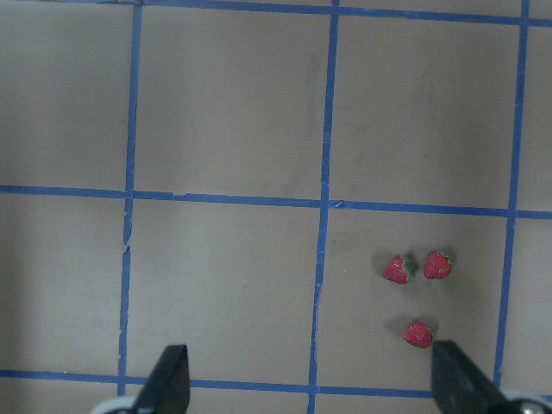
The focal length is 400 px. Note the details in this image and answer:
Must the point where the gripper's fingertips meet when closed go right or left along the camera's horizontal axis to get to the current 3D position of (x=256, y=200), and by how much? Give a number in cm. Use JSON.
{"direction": "left", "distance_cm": 3.8}

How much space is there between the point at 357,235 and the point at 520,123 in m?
0.243

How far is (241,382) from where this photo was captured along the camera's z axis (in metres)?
0.506

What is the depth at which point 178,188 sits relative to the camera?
1.621 feet

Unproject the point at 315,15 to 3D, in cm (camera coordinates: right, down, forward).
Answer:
(4.6, -23.3, 48.5)

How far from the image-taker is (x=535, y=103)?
1.608ft

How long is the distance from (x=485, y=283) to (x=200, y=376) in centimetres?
37.7

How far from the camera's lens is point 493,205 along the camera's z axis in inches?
19.54

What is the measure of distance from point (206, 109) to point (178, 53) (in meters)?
0.074

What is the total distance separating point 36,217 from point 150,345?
0.697ft

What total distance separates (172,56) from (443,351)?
460 millimetres

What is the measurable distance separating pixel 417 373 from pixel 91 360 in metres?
0.412

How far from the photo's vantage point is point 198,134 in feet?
1.611

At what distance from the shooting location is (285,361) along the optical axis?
0.505 metres

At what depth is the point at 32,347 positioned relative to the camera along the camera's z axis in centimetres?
50.3

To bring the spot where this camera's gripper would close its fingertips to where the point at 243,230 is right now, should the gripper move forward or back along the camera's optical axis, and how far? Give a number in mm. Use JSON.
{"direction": "forward", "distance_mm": 336}

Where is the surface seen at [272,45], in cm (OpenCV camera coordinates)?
(-0.5, -19.8, 48.6)

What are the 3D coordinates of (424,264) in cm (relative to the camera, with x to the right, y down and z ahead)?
(18.4, 7.0, 49.9)

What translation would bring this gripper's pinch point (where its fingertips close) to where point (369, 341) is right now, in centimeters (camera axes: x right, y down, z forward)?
(10.4, 11.0, 34.4)

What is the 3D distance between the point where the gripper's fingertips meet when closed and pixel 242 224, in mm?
343

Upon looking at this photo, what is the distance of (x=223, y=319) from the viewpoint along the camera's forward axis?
1.647ft

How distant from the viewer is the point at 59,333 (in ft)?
1.647
